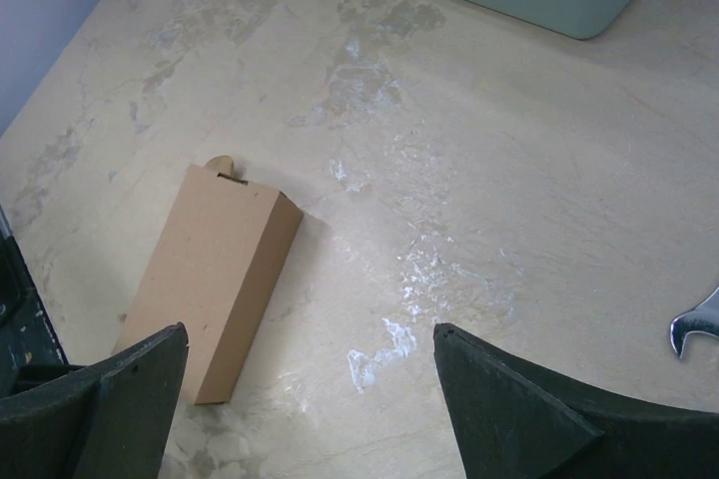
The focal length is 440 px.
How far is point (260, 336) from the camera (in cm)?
38.0
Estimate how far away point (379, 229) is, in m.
0.356
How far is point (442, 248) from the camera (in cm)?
32.7
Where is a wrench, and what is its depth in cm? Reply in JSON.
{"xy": [706, 319], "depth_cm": 24.1}
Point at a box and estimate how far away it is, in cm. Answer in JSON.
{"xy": [207, 284], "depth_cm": 35.0}
